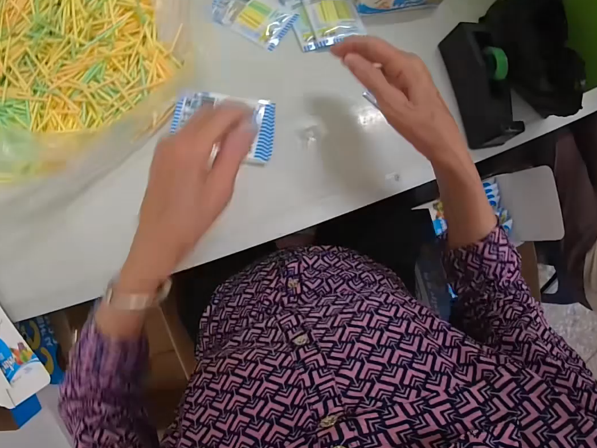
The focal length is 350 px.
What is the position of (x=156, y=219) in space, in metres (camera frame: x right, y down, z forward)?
(-0.096, -0.003, 0.225)

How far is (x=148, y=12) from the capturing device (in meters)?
0.331

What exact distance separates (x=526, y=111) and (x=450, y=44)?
0.166 meters

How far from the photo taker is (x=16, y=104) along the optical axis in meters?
0.293

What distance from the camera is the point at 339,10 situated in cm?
37.9

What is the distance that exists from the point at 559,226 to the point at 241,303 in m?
0.590

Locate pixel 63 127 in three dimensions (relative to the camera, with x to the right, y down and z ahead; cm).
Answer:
(-26.2, -11.1, 31.9)

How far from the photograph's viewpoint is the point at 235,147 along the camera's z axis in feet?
0.823

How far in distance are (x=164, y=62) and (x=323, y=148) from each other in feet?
0.689

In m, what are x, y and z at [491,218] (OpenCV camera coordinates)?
(0.189, -0.004, 0.304)

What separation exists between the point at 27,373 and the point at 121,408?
0.768 ft

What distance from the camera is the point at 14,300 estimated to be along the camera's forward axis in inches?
13.74

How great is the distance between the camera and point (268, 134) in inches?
14.93

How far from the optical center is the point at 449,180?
0.938ft

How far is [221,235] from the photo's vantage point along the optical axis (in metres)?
0.371

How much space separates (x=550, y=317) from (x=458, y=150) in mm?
1329

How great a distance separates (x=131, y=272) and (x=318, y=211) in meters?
0.217

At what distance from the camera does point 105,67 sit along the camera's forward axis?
1.077 feet
